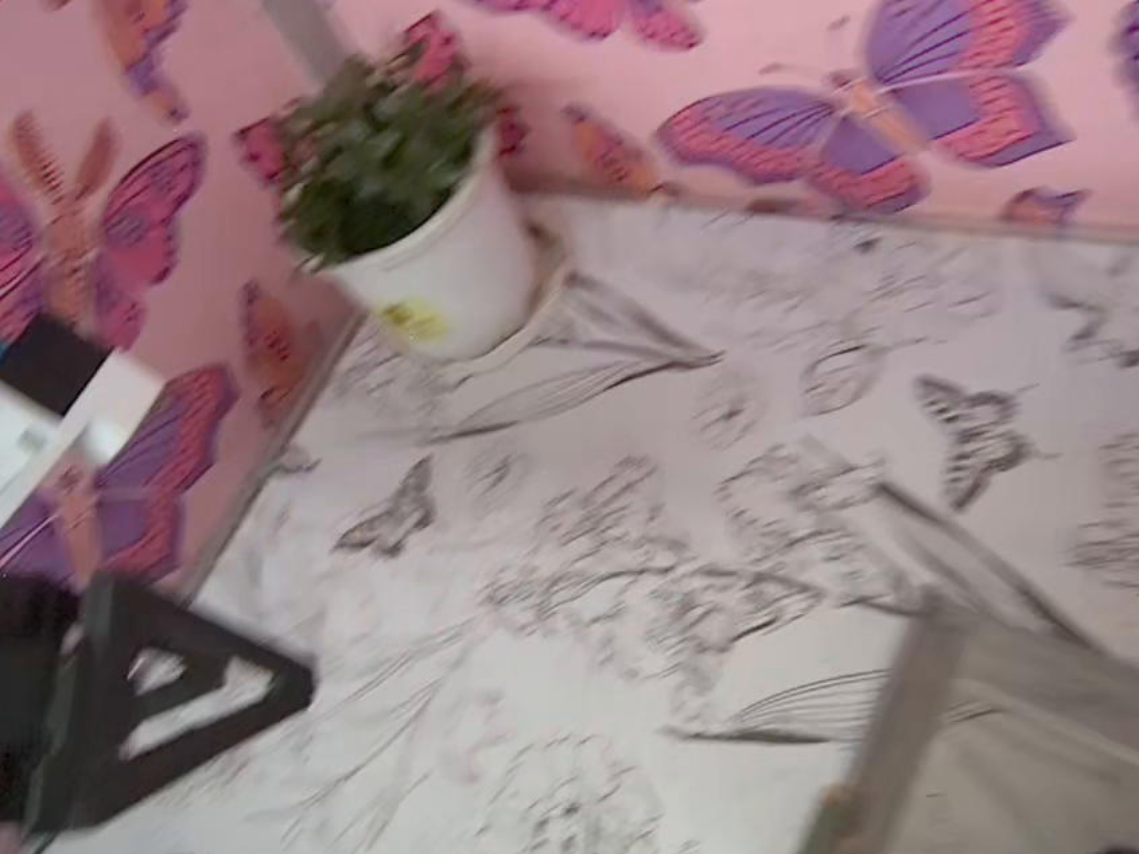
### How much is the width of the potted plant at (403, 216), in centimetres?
About 15 centimetres

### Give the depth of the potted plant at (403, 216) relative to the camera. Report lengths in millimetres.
About 615 millimetres

